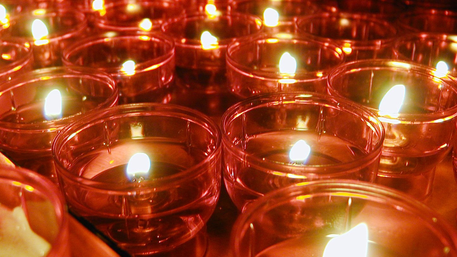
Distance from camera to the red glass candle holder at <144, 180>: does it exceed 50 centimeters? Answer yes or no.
no
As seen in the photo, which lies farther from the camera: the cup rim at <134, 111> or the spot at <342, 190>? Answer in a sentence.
The cup rim at <134, 111> sits farther back.
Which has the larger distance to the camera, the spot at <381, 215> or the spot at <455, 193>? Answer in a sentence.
That would be the spot at <455, 193>.
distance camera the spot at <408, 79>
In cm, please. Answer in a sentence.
That's 30.0 centimeters.
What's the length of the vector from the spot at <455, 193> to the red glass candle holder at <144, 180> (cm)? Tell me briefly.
Roughly 11.0 centimeters.
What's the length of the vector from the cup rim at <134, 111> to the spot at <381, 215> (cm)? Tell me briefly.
Best guess: 10.0 centimeters.
